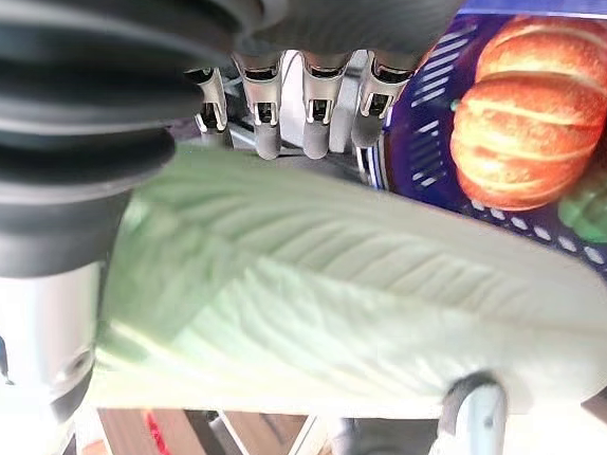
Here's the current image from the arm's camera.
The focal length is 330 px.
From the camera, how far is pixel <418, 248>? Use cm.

That's 11.6 cm.

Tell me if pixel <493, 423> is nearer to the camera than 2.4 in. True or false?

False.

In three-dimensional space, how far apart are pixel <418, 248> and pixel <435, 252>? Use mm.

7 mm or so.

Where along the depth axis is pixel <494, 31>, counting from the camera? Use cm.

It's about 37.9 cm away.

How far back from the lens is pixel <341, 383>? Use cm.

Close to 11.5 cm.

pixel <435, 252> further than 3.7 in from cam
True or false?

True.

